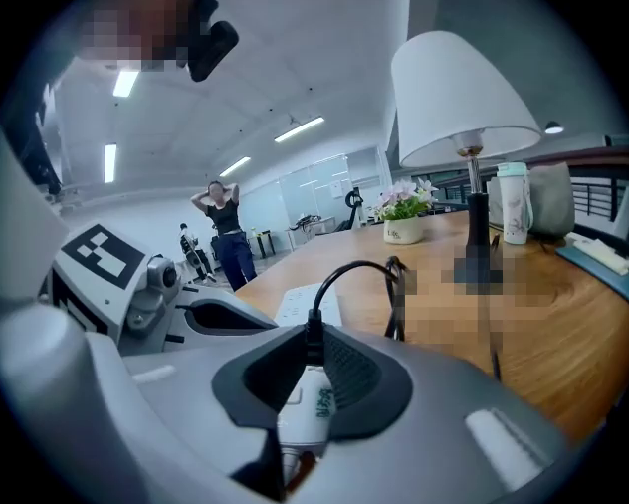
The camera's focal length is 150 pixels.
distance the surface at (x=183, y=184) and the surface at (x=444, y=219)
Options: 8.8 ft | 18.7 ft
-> 18.7 ft
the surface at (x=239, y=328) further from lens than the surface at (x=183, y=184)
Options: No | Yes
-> No
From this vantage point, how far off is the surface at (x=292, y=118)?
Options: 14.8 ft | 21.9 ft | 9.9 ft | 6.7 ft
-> 9.9 ft
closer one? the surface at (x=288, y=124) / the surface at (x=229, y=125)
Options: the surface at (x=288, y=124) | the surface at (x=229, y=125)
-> the surface at (x=229, y=125)
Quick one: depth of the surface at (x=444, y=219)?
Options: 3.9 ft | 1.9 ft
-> 1.9 ft
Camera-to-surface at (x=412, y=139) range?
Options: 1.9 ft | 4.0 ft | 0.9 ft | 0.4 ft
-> 0.4 ft
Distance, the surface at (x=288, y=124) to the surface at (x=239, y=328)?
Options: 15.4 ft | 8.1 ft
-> 15.4 ft
